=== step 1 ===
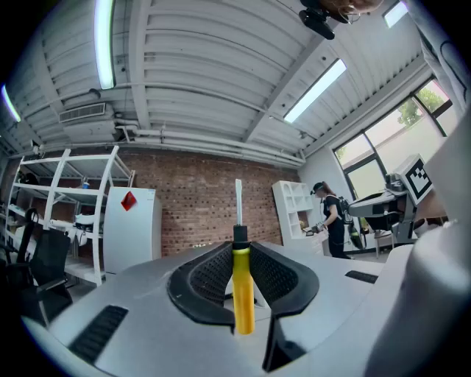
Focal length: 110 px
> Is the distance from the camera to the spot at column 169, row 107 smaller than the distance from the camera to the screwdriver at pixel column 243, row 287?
No.
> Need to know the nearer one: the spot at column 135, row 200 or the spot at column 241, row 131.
The spot at column 135, row 200.
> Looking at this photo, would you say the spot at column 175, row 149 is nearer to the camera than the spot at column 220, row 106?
No.
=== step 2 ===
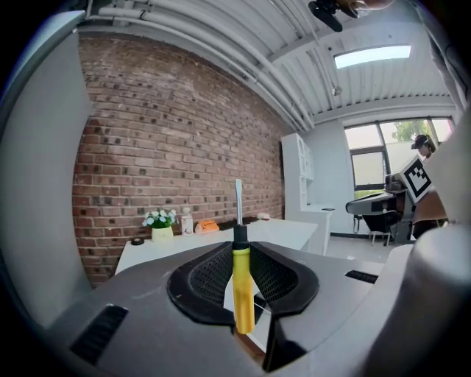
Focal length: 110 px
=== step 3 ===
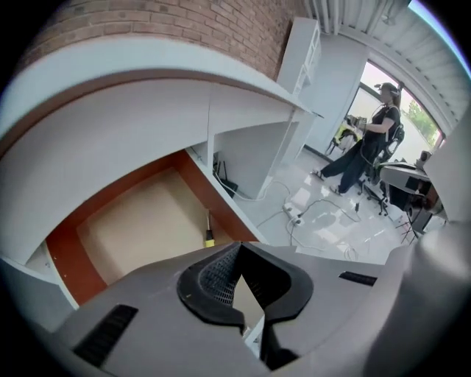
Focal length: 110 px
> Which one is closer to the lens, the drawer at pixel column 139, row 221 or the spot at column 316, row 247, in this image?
The drawer at pixel column 139, row 221.
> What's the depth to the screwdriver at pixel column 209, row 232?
Approx. 0.23 metres.
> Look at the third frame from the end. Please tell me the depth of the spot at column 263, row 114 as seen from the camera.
Approx. 1.64 metres.
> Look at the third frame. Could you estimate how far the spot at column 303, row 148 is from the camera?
Approx. 2.22 metres.
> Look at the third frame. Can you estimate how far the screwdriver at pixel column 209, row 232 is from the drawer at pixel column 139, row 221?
Approx. 0.15 metres.
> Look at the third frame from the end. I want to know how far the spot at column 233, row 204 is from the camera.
Approx. 1.95 metres.
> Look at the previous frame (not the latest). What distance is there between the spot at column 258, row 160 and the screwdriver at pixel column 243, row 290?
Approx. 1.31 metres.
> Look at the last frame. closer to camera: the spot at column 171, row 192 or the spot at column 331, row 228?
The spot at column 171, row 192.
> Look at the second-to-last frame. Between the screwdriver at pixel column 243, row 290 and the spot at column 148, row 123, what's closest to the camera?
The screwdriver at pixel column 243, row 290.
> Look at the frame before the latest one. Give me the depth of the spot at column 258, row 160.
Approx. 1.30 metres.
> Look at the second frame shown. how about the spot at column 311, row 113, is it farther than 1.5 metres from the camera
Yes.
